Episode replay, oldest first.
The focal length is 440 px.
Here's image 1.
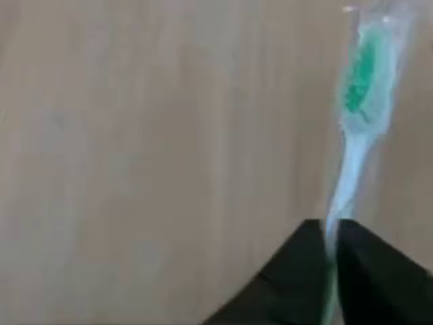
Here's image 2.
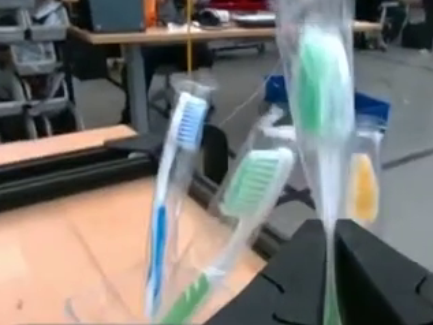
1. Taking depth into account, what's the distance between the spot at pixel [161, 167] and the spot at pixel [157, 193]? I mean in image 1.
0.008 m
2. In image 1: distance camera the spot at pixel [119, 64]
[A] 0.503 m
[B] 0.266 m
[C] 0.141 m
[C] 0.141 m
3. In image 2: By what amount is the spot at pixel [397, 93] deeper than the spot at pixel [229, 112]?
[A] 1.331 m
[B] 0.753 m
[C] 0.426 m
[B] 0.753 m
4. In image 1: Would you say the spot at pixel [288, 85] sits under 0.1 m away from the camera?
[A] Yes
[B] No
[B] No
